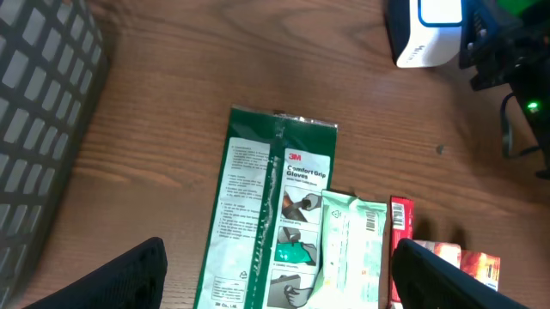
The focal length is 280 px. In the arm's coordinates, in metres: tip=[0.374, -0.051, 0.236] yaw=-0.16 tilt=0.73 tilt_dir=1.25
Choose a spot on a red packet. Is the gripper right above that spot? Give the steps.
Red packet: at (401, 204)
Spot straight below the gripper: (245, 236)
Error right in the picture ~ 0.197 m
Error up in the picture ~ 0.040 m
Picture right, in the arm's axes = (cos(yaw), sin(yaw)) = (cos(-0.16), sin(-0.16)) = (0.987, -0.159)
Picture up, in the arm's axes = (-sin(yaw), cos(yaw)) = (0.159, 0.987)
Move = error right * picture right + error up * picture up = 0.197 * (0.987, -0.159) + 0.040 * (0.159, 0.987) = (0.201, 0.008) m
Target = tip + move = (0.374, -0.051) + (0.201, 0.008) = (0.575, -0.043) m
Length of the move = sqrt(0.201**2 + 0.008**2) = 0.201 m
Lined up (within 0.02 m)? 0.201 >= 0.02, so no
